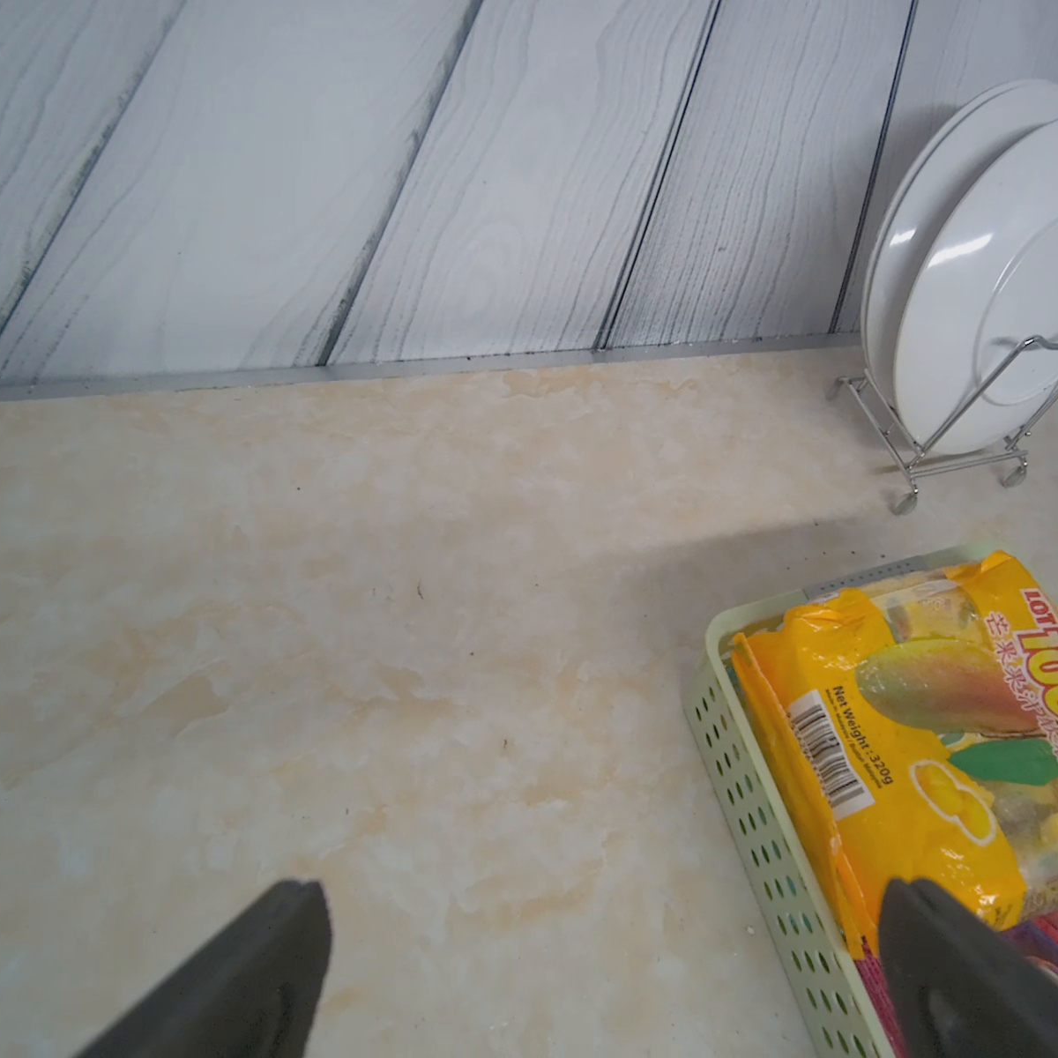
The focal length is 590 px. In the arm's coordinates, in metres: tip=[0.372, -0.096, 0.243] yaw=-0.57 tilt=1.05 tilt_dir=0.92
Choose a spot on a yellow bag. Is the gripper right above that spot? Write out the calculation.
Yellow bag: pixel (962, 762)
Where the gripper would land: (519, 948)
Offset right in the image ≈ 0.175 m
Offset up in the image ≈ 0.059 m
Image right, in the arm's axes = (cos(yaw), sin(yaw)) = (cos(-0.57), sin(-0.57)) = (0.842, -0.540)
Image up, in the arm's axes = (-sin(yaw), cos(yaw)) = (0.540, 0.842)
Move = offset right × image right + offset up × image up = 0.175 × (0.842, -0.540) + 0.059 × (0.540, 0.842) = (0.179, -0.045) m
Goal = tip + move = (0.372, -0.096) + (0.179, -0.045) = (0.551, -0.141) m
Distance to move = √(0.179² + (-0.045)²) = 0.185 m
Lined up (within 0.02 m)? 0.185 ≥ 0.02, so no
